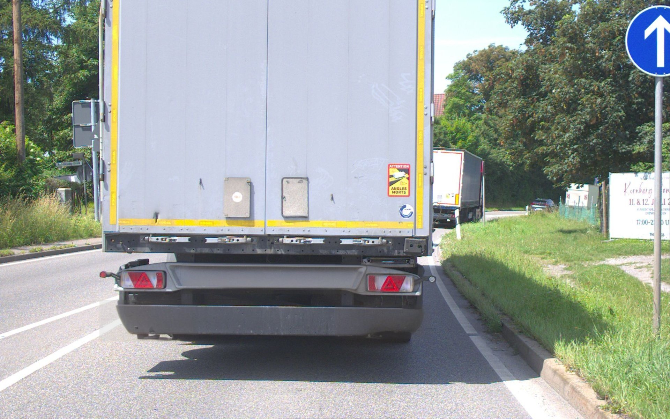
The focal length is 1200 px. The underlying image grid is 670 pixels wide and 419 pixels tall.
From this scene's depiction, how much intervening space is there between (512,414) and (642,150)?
27.9 meters

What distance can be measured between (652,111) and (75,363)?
28254 millimetres

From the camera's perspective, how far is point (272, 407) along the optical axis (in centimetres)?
849

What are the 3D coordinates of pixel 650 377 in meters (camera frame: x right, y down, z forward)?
(2.15, 1.16, 8.09)

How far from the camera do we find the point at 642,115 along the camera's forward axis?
3553 cm

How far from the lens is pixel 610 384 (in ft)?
26.2

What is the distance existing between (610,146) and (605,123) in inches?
28.6

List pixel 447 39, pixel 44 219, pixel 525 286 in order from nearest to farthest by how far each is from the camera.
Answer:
pixel 447 39 < pixel 525 286 < pixel 44 219

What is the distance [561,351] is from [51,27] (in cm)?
3171

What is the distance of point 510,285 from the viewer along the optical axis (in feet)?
55.1

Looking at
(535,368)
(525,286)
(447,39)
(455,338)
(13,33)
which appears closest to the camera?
(447,39)

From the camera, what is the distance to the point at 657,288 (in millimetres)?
20198

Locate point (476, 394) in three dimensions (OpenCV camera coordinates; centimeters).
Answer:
(109, 142, 907)

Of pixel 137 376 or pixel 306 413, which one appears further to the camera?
pixel 137 376

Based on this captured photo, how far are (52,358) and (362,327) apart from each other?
3.11 metres

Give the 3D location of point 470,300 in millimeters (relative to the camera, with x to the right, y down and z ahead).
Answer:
(1979, 1359, 17122)

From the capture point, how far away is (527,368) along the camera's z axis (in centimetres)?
1048

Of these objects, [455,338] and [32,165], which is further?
[32,165]

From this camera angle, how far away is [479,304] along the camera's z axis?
1633 centimetres

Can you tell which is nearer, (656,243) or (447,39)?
(447,39)

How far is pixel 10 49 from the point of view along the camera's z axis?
1524 inches

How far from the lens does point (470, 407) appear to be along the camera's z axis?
28.1 ft

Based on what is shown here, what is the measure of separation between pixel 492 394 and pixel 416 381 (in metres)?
0.71
